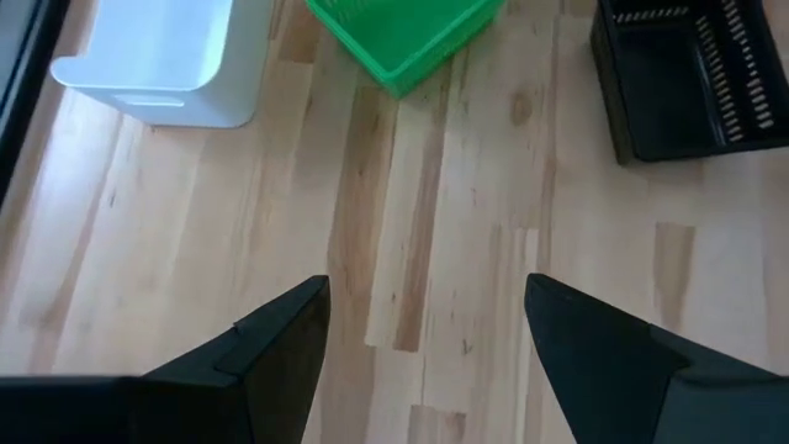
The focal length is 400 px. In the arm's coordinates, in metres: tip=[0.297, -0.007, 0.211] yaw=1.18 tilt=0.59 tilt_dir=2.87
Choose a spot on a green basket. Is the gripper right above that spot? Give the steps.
Green basket: at (401, 35)
Going straight down, the gripper lands at: (431, 312)
Error right in the picture ≈ -0.024 m
Error up in the picture ≈ 0.258 m
Picture right, in the arm's axes = (cos(yaw), sin(yaw)) = (cos(1.18), sin(1.18)) = (0.381, 0.925)
Picture up, in the arm's axes = (-sin(yaw), cos(yaw)) = (-0.925, 0.381)
Move = error right * picture right + error up * picture up = -0.024 * (0.381, 0.925) + 0.258 * (-0.925, 0.381) = (-0.248, 0.076) m
New position = tip + move = (0.297, -0.007) + (-0.248, 0.076) = (0.049, 0.069) m
Length of the move = sqrt((-0.248)^2 + 0.076^2) = 0.259 m
Lined up (within 0.02 m)? 0.259 >= 0.02, so no
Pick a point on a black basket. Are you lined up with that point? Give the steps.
Black basket: at (694, 85)
Going straight down, the gripper lands at: (431, 312)
Error right in the picture ≈ 0.236 m
Error up in the picture ≈ 0.194 m
Picture right, in the arm's axes = (cos(yaw), sin(yaw)) = (cos(1.18), sin(1.18)) = (0.381, 0.925)
Picture up, in the arm's axes = (-sin(yaw), cos(yaw)) = (-0.925, 0.381)
Move = error right * picture right + error up * picture up = 0.236 * (0.381, 0.925) + 0.194 * (-0.925, 0.381) = (-0.090, 0.292) m
New position = tip + move = (0.297, -0.007) + (-0.090, 0.292) = (0.207, 0.285) m
Length of the move = sqrt((-0.090)^2 + 0.292^2) = 0.306 m
Lined up (within 0.02 m)? 0.306 >= 0.02, so no
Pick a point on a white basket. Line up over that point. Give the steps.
White basket: at (170, 62)
Going straight down, the gripper lands at: (431, 312)
Error right in the picture ≈ -0.255 m
Error up in the picture ≈ 0.244 m
Picture right, in the arm's axes = (cos(yaw), sin(yaw)) = (cos(1.18), sin(1.18)) = (0.381, 0.925)
Picture up, in the arm's axes = (-sin(yaw), cos(yaw)) = (-0.925, 0.381)
Move = error right * picture right + error up * picture up = -0.255 * (0.381, 0.925) + 0.244 * (-0.925, 0.381) = (-0.323, -0.143) m
New position = tip + move = (0.297, -0.007) + (-0.323, -0.143) = (-0.026, -0.150) m
Length of the move = sqrt((-0.323)^2 + (-0.143)^2) = 0.353 m
Lined up already (within 0.02 m)? 0.353 >= 0.02, so no
